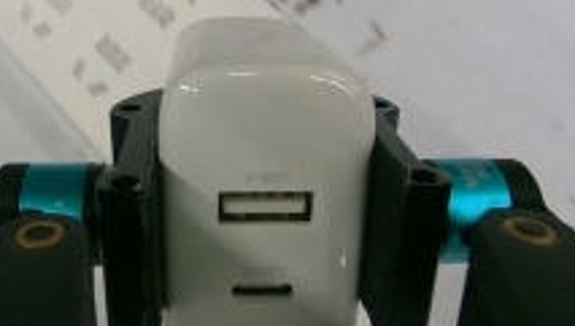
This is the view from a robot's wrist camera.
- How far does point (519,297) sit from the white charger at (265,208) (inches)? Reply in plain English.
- The distance is about 1.5 in.
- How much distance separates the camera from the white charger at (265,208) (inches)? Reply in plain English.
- Close to 3.7 in.
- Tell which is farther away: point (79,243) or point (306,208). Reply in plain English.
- I'd go with point (306,208).
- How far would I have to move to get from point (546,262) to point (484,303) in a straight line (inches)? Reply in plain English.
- Just about 0.3 in.
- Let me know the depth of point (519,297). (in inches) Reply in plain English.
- Roughly 2.7 in from the viewpoint.
